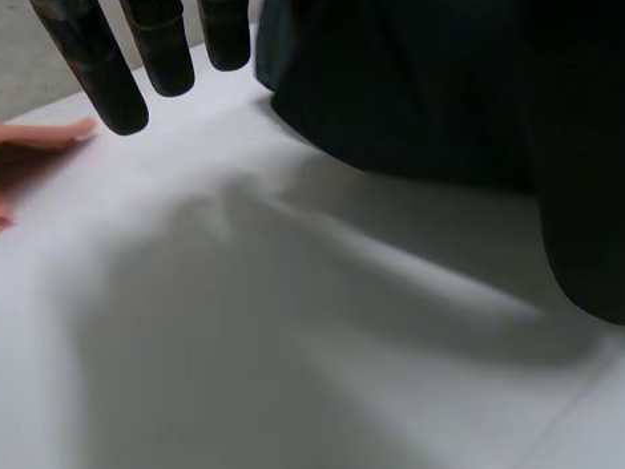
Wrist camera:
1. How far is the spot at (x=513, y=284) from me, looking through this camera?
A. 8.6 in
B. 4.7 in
B.
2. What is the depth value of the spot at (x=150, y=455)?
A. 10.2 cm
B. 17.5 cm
A.
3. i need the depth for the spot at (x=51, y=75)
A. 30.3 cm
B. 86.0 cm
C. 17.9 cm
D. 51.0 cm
D.
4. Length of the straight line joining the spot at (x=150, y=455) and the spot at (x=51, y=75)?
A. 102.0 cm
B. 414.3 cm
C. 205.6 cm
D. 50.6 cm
D.
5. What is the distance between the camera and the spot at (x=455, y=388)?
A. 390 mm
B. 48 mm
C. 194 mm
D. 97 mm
D.
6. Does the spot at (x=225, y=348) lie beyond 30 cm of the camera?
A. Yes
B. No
B.
